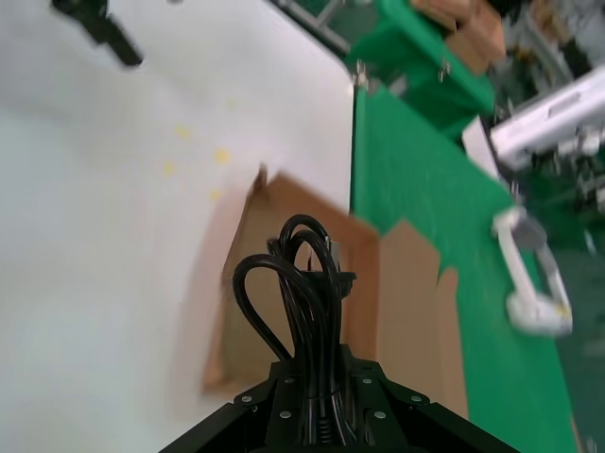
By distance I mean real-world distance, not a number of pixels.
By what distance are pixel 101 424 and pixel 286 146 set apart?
40.4cm

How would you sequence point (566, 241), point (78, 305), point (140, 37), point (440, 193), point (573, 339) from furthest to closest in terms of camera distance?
point (566, 241)
point (573, 339)
point (440, 193)
point (140, 37)
point (78, 305)

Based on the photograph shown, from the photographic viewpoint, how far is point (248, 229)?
43.9 centimetres

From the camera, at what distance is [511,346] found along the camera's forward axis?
667 millimetres

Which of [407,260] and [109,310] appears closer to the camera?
[109,310]

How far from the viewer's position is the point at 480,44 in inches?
50.21

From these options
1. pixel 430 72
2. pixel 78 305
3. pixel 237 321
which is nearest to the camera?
pixel 78 305

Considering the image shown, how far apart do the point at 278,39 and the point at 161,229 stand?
443 millimetres

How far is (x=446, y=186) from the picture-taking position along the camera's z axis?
0.775 meters

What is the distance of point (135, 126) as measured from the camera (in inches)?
16.03

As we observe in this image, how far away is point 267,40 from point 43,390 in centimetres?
58.2

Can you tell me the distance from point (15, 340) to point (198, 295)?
0.483ft

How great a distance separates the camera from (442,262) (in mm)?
648

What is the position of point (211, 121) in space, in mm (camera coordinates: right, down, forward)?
(-120, -139, 478)

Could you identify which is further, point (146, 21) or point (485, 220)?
point (485, 220)

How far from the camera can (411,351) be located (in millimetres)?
475

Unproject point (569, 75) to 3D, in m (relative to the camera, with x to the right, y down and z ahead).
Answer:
(2.804, -1.615, 3.871)

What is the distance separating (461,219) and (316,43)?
1.502ft

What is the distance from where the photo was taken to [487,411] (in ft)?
1.817

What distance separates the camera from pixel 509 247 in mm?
712

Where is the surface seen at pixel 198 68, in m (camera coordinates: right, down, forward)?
(-0.145, -0.218, 0.501)

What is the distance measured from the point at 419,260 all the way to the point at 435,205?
0.203 metres

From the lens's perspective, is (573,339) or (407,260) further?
(573,339)
